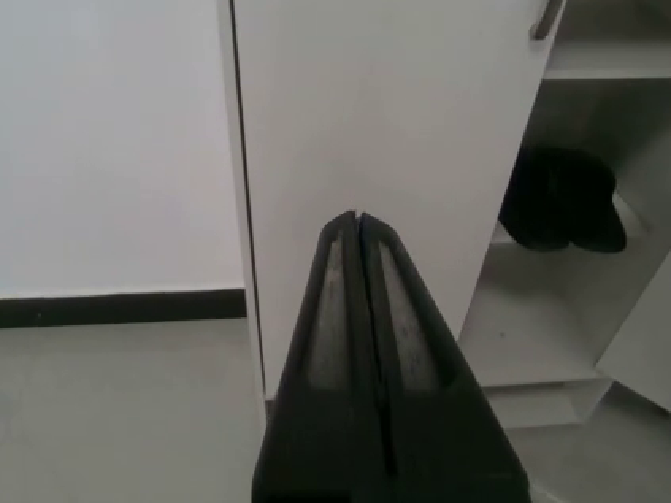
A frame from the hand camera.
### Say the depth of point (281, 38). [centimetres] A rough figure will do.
42cm

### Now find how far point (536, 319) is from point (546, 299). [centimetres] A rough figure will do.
6cm

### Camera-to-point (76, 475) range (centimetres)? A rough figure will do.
83cm

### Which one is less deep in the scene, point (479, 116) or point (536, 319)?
point (479, 116)

